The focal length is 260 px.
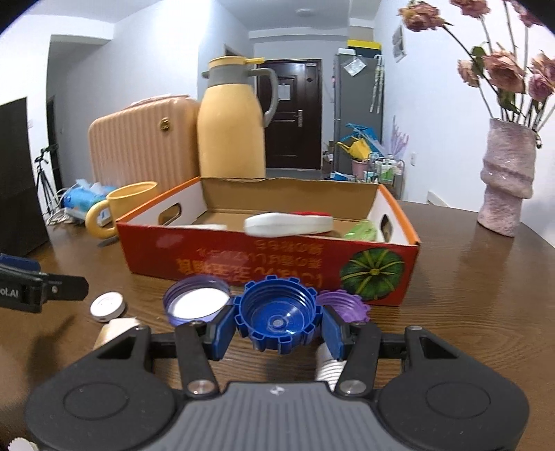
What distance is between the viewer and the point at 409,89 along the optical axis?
1.498 metres

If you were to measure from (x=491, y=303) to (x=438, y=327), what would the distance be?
0.335 feet

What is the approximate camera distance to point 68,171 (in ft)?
9.765

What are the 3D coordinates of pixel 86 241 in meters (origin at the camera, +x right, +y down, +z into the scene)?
(-0.360, -0.017, 0.386)

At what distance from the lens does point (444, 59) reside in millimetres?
856

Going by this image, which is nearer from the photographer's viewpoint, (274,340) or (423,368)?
(423,368)

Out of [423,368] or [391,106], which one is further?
[391,106]

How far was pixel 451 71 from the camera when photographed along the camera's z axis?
2.709 ft

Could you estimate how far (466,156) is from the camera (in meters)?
0.862

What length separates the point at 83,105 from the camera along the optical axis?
2.444m

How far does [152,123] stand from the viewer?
1.460 ft

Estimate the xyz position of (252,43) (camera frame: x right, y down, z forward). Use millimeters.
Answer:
(-474, -3767, 3560)

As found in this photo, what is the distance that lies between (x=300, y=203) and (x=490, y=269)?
1.093 feet

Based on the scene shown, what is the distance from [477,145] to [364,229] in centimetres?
90.3

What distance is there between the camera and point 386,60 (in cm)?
201.9

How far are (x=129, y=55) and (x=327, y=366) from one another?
11.992 ft

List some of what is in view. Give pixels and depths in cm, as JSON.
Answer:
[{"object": "table", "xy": [468, 277], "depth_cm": 27.3}, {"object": "blue cap", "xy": [276, 320], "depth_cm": 14.5}, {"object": "box", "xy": [242, 258], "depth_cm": 24.1}]

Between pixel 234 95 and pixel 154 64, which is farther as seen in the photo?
pixel 154 64
